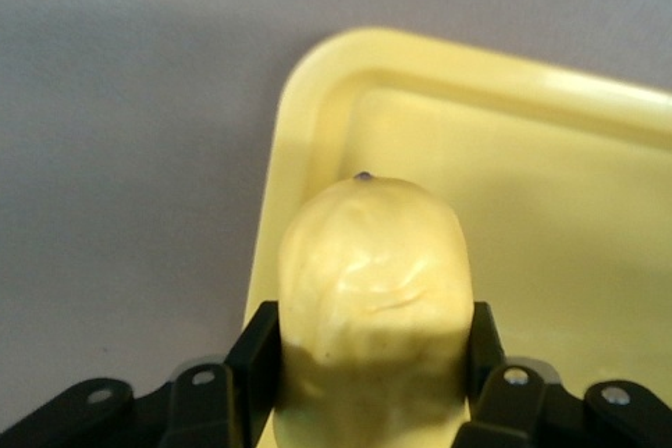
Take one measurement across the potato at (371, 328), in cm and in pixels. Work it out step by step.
Real size ≈ 4.8 cm
Opposite edges: (280, 323), (467, 334)
Size in the image = √((467 − 280)² + (334 − 323)²) = 187 px
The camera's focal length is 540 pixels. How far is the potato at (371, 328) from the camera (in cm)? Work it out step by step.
Distance from the camera = focal length × real size ÷ size in the image = 540 × 4.8 ÷ 187 = 13.9 cm
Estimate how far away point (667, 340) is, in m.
0.243
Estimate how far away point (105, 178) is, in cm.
24.4
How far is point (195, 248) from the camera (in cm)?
24.8
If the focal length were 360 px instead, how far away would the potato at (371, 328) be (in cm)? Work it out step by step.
Distance from the camera = focal length × real size ÷ size in the image = 360 × 4.8 ÷ 187 = 9.2 cm
